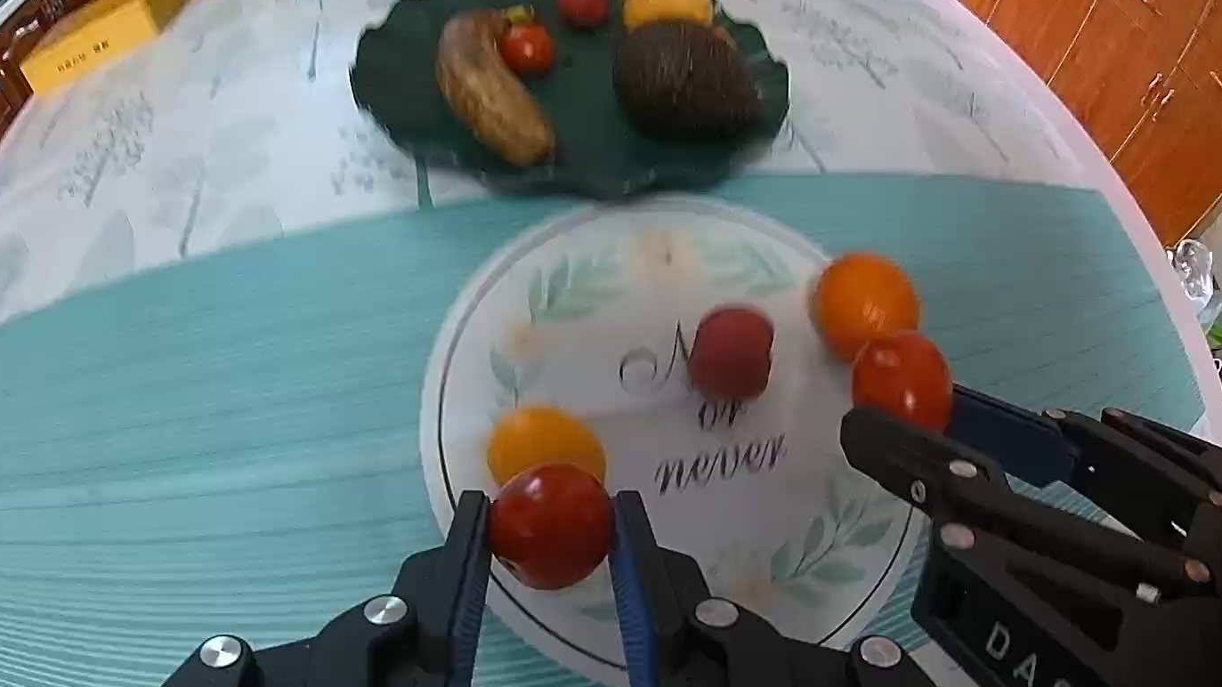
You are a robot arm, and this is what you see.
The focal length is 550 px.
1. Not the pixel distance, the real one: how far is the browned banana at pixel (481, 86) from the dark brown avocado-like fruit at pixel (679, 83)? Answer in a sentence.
The direct distance between the browned banana at pixel (481, 86) and the dark brown avocado-like fruit at pixel (679, 83) works out to 8.8 centimeters.
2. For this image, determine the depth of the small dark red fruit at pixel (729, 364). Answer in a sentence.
The small dark red fruit at pixel (729, 364) appears at a camera distance of 17.4 centimeters.
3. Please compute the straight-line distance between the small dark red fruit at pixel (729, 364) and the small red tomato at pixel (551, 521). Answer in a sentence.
The straight-line distance between the small dark red fruit at pixel (729, 364) and the small red tomato at pixel (551, 521) is 9.5 centimeters.
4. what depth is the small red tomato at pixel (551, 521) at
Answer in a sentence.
The z-distance from the camera to the small red tomato at pixel (551, 521) is 10.7 centimeters.
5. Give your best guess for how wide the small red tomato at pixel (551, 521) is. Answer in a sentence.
The real width of the small red tomato at pixel (551, 521) is roughly 2.7 centimeters.
